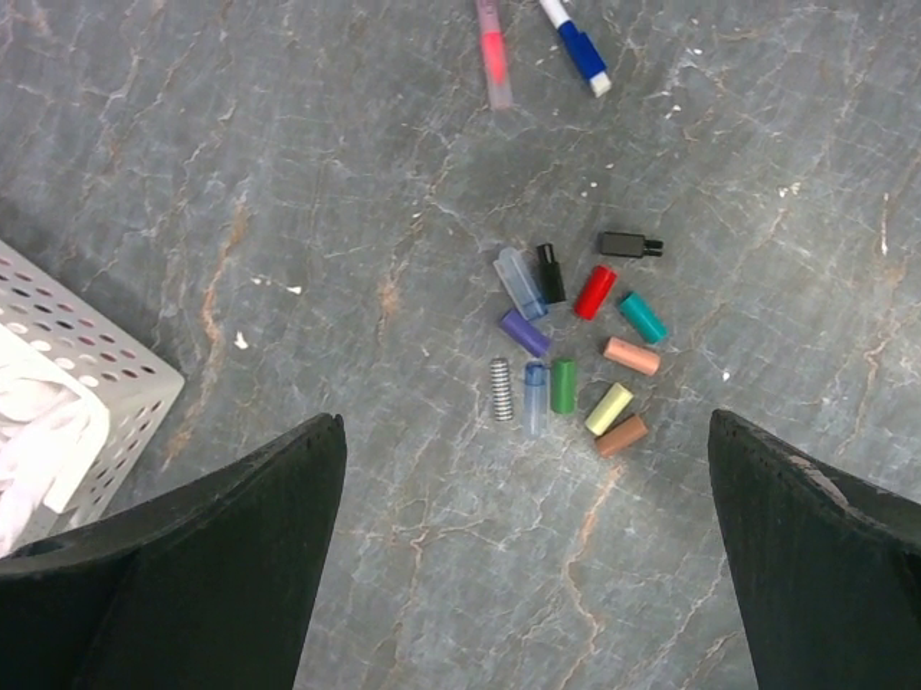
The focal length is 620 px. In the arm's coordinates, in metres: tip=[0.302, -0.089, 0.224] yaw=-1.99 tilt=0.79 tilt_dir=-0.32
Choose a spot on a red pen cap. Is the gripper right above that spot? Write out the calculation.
Red pen cap: pixel (600, 281)
Spot straight below the gripper: (563, 342)
Gap right in the image ≈ 0.021 m
Gap up in the image ≈ 0.036 m
Image right, in the arm's axes = (cos(yaw), sin(yaw)) = (cos(-1.99), sin(-1.99)) = (-0.407, -0.913)
Image up, in the arm's axes = (-sin(yaw), cos(yaw)) = (0.913, -0.407)
Move = gap right × image right + gap up × image up = 0.021 × (-0.407, -0.913) + 0.036 × (0.913, -0.407) = (0.024, -0.034) m
Target = tip + move = (0.302, -0.089) + (0.024, -0.034) = (0.326, -0.123) m
Length of the move = √(0.024² + (-0.034)²) = 0.042 m
Lined up (within 0.02 m)? 0.042 ≥ 0.02, so no
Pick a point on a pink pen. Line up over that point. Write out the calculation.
Pink pen: pixel (502, 79)
Spot straight below the gripper: (563, 342)
Gap right in the image ≈ -0.033 m
Gap up in the image ≈ 0.145 m
Image right, in the arm's axes = (cos(yaw), sin(yaw)) = (cos(-1.99), sin(-1.99)) = (-0.407, -0.913)
Image up, in the arm's axes = (-sin(yaw), cos(yaw)) = (0.913, -0.407)
Move = gap right × image right + gap up × image up = -0.033 × (-0.407, -0.913) + 0.145 × (0.913, -0.407) = (0.146, -0.029) m
Target = tip + move = (0.302, -0.089) + (0.146, -0.029) = (0.448, -0.118) m
Length of the move = √(0.146² + (-0.029)²) = 0.149 m
Lined up already (within 0.02 m)? 0.149 ≥ 0.02, so no
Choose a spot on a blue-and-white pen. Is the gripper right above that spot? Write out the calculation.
Blue-and-white pen: pixel (592, 68)
Spot straight below the gripper: (563, 342)
Gap right in the image ≈ 0.016 m
Gap up in the image ≈ 0.148 m
Image right, in the arm's axes = (cos(yaw), sin(yaw)) = (cos(-1.99), sin(-1.99)) = (-0.407, -0.913)
Image up, in the arm's axes = (-sin(yaw), cos(yaw)) = (0.913, -0.407)
Move = gap right × image right + gap up × image up = 0.016 × (-0.407, -0.913) + 0.148 × (0.913, -0.407) = (0.129, -0.075) m
Target = tip + move = (0.302, -0.089) + (0.129, -0.075) = (0.431, -0.164) m
Length of the move = √(0.129² + (-0.075)²) = 0.149 m
Lined up (within 0.02 m)? 0.149 ≥ 0.02, so no
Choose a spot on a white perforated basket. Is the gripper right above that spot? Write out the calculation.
White perforated basket: pixel (125, 384)
Spot straight below the gripper: (563, 342)
Gap right in the image ≈ -0.232 m
Gap up in the image ≈ -0.018 m
Image right, in the arm's axes = (cos(yaw), sin(yaw)) = (cos(-1.99), sin(-1.99)) = (-0.407, -0.913)
Image up, in the arm's axes = (-sin(yaw), cos(yaw)) = (0.913, -0.407)
Move = gap right × image right + gap up × image up = -0.232 × (-0.407, -0.913) + (-0.018) × (0.913, -0.407) = (0.078, 0.219) m
Target = tip + move = (0.302, -0.089) + (0.078, 0.219) = (0.380, 0.130) m
Length of the move = √(0.078² + 0.219²) = 0.232 m
Lined up (within 0.02 m)? 0.232 ≥ 0.02, so no
